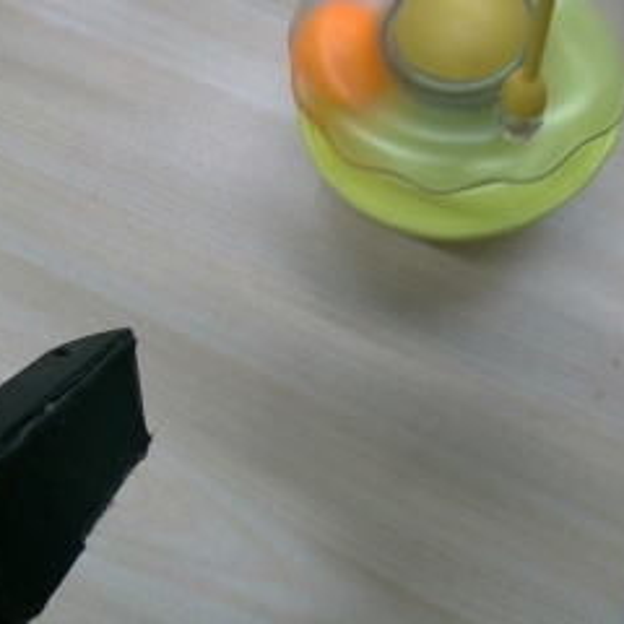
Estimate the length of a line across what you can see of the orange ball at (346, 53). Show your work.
Physical size ~ 2.2 cm
Edge pixels: (292, 61), (379, 49)
Size in the image = sqrt((379 - 292)**2 + (61 - 49)**2) = 88 px
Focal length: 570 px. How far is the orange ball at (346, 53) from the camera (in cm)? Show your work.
Depth = focal length * physical size / size in the image = 570 * 2.2 / 88 = 14.2 cm
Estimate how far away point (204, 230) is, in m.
0.183
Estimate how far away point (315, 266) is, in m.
0.179
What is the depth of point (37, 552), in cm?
6.5
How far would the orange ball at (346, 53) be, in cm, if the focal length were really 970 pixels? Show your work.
Depth = focal length * physical size / size in the image = 970 * 2.2 / 88 = 24.2 cm
